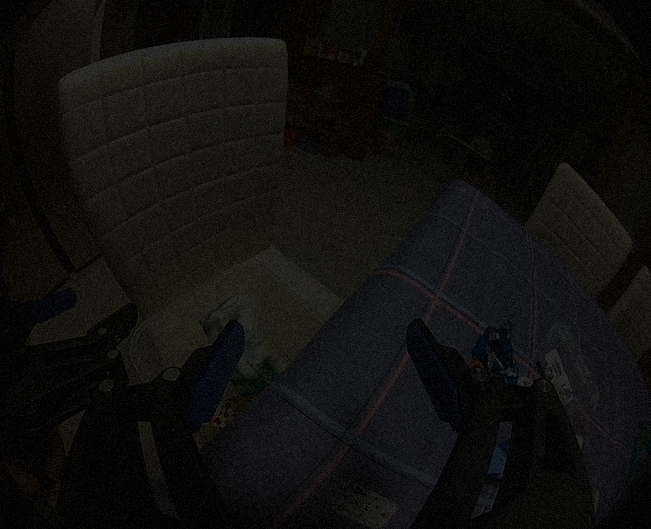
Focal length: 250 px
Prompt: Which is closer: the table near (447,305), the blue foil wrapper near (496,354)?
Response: blue foil wrapper

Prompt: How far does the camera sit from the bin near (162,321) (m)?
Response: 0.313

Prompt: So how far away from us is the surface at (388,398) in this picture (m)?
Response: 0.166

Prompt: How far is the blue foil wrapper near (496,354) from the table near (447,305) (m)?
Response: 0.076

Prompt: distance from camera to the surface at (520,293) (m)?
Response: 0.282

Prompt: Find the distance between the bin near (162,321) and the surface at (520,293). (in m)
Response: 0.530

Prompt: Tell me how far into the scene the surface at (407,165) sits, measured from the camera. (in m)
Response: 2.452

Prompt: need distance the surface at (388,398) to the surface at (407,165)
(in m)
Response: 2.682

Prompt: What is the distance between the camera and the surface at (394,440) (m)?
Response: 0.143

